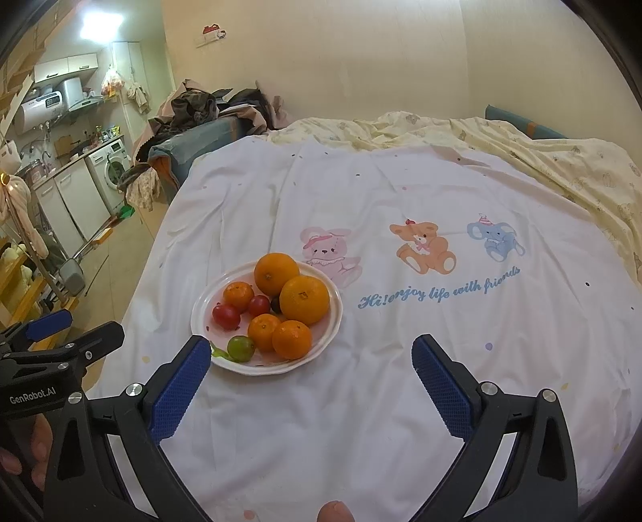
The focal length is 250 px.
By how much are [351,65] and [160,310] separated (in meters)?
1.67

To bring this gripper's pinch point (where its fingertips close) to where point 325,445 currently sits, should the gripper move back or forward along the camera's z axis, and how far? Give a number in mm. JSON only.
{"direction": "forward", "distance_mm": 62}

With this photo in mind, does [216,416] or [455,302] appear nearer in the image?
[216,416]

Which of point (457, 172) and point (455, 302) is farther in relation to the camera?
point (457, 172)

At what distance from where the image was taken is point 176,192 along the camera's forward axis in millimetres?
528

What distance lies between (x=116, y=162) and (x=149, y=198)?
211.7cm

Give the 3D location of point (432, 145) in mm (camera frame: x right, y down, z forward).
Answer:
(414, -416, 702)

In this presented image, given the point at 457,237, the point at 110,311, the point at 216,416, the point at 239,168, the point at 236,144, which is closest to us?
the point at 216,416

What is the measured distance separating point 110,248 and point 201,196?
69.24 inches

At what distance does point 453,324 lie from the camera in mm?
272

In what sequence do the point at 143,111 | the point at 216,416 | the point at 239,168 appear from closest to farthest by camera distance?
1. the point at 216,416
2. the point at 239,168
3. the point at 143,111

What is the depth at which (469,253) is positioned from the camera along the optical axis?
13.75 inches

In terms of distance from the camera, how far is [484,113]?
1.15 meters

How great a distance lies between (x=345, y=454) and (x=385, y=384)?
8.5 cm

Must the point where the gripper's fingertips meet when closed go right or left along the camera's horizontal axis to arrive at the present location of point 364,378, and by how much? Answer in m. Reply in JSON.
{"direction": "right", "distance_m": 0.055}

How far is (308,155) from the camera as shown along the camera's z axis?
0.67 m

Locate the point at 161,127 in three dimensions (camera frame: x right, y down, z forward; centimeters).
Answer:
(-58.4, -54.5, 72.1)

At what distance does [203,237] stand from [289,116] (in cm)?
119.7

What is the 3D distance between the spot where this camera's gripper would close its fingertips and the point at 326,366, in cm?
15.5

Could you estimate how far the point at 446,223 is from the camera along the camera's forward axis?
41.6 cm

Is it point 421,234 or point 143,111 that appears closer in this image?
point 421,234

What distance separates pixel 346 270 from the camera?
36.8cm

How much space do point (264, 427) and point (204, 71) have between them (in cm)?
195.1

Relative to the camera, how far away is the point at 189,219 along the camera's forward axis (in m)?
0.48

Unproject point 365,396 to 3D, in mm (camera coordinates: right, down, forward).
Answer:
(56, 132, 226)

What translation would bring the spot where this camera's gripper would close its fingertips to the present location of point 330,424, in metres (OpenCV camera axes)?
(0.017, 0.118, 0.080)

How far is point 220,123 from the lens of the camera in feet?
2.34
